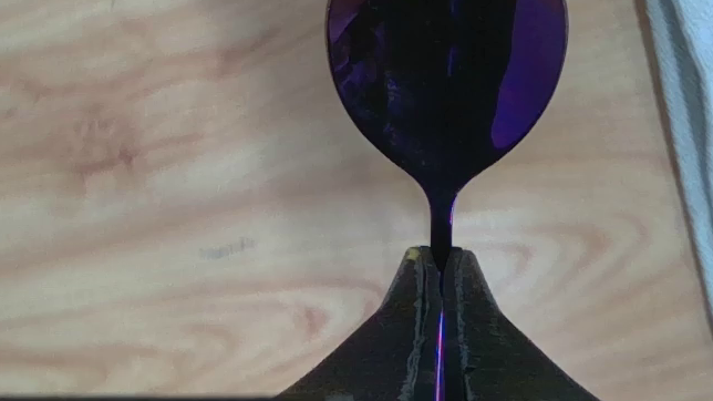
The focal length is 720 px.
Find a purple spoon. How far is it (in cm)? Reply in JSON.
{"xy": [446, 48], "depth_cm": 11.8}
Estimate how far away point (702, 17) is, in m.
0.136
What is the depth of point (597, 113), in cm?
15.3
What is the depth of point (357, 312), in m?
0.176
